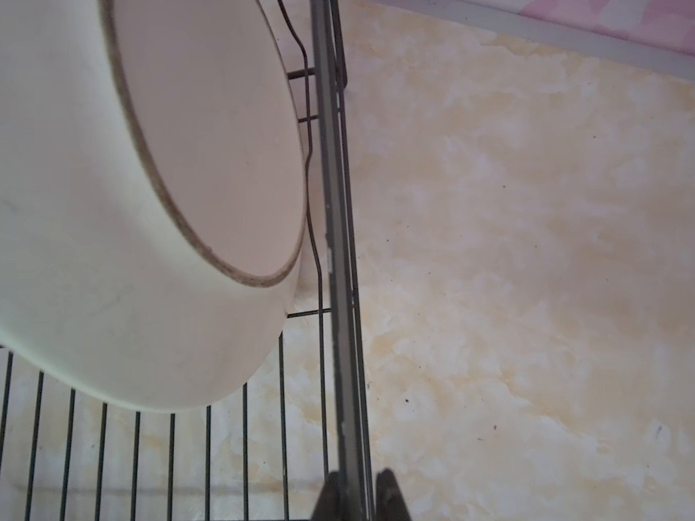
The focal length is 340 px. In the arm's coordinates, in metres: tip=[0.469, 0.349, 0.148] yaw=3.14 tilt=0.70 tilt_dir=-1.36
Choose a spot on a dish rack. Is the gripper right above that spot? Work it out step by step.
Dish rack: pixel (352, 456)
Going straight down, the gripper lands at: (354, 492)
Offset right in the image ≈ 0.003 m
Offset up in the image ≈ 0.013 m
Image right, in the arm's axes = (cos(yaw), sin(yaw)) = (cos(3.14), sin(3.14)) = (-1.000, 0.002)
Image up, in the arm's axes = (-sin(yaw), cos(yaw)) = (-0.002, -1.000)
Move = offset right × image right + offset up × image up = 0.003 × (-1.000, 0.002) + 0.013 × (-0.002, -1.000) = (-0.003, -0.013) m
Goal = tip + move = (0.469, 0.349) + (-0.003, -0.013) = (0.466, 0.336) m
Distance to move = √((-0.003)² + (-0.013)²) = 0.013 m
Lined up (within 0.02 m)? 0.013 < 0.02, so yes
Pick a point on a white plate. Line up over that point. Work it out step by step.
White plate: pixel (87, 158)
Going straight down, the gripper lands at: (354, 492)
Offset right in the image ≈ -0.052 m
Offset up in the image ≈ 0.074 m
Image right, in the arm's axes = (cos(yaw), sin(yaw)) = (cos(3.14), sin(3.14)) = (-1.000, 0.002)
Image up, in the arm's axes = (-sin(yaw), cos(yaw)) = (-0.002, -1.000)
Move = offset right × image right + offset up × image up = -0.052 × (-1.000, 0.002) + 0.074 × (-0.002, -1.000) = (0.052, -0.074) m
Goal = tip + move = (0.469, 0.349) + (0.052, -0.074) = (0.521, 0.275) m
Distance to move = √(0.052² + (-0.074)²) = 0.090 m
Lined up already (within 0.02 m)? 0.090 ≥ 0.02, so no
